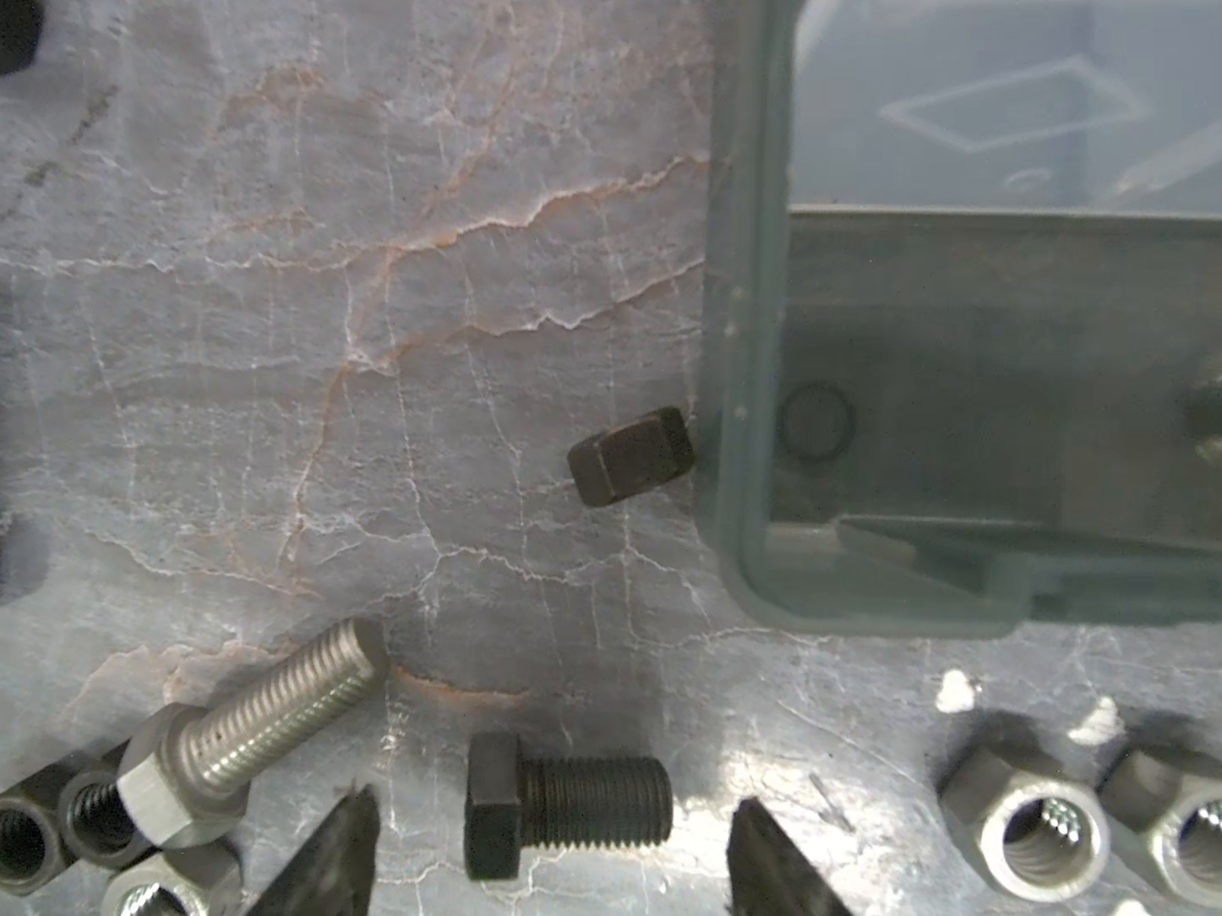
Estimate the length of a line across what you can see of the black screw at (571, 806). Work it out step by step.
Physical span ≈ 4.0 cm
Edge pixels: (466, 806), (672, 806)
Span in pixels = 672 - 466 = 206 px
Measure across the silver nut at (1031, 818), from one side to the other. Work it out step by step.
Physical span ≈ 2.4 cm
Edge pixels: (983, 878), (1065, 777)
Span in pixels = √((1065 - 983)² + (878 - 777)²) = 130 px
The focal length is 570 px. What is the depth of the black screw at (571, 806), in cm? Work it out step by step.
Distance from the camera = focal length × physical span / span in pixels = 570 × 4.0 / 206 = 11.1 cm
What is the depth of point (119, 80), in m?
0.121
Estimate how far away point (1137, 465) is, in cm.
11.3
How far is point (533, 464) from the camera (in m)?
0.121
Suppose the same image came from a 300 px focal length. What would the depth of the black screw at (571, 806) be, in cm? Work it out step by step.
Distance from the camera = focal length × physical span / span in pixels = 300 × 4.0 / 206 = 5.8 cm
